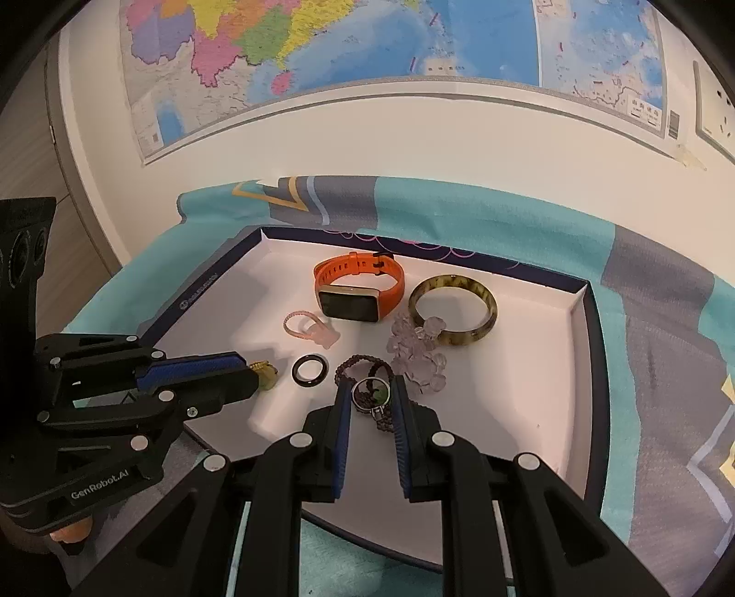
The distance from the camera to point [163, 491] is 4.5 inches.
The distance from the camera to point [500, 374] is 6.0 inches.
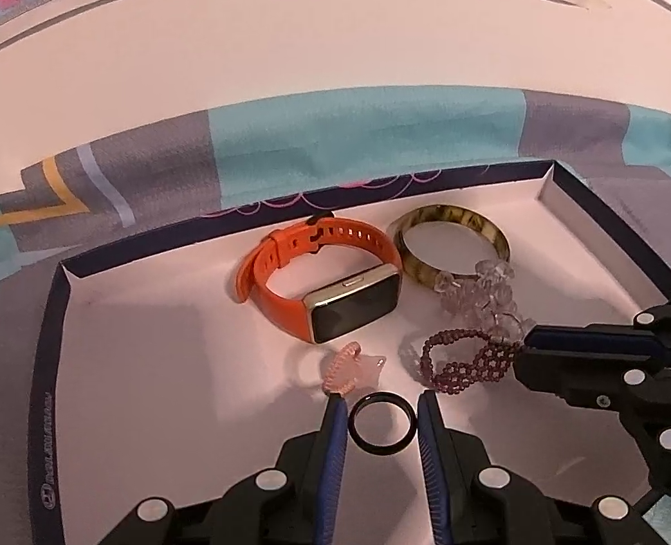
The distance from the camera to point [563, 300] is 7.1 inches.
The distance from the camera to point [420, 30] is 9.7 inches.
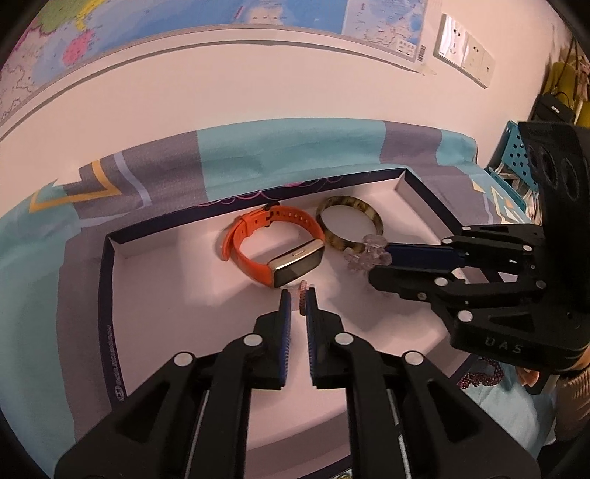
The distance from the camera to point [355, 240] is 7.5 inches.
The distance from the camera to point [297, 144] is 9.8 inches.
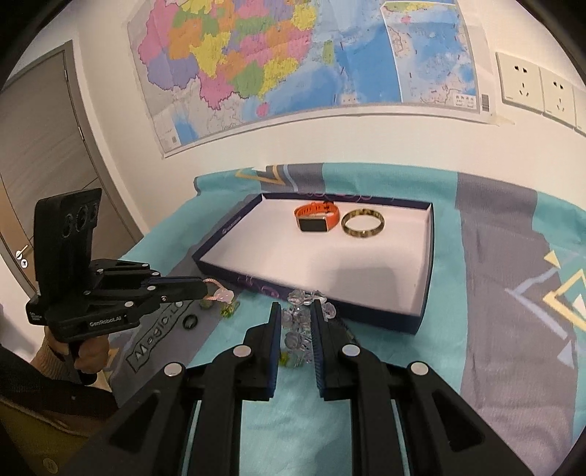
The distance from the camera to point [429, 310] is 7.3 inches.
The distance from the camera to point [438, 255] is 9.1 inches.
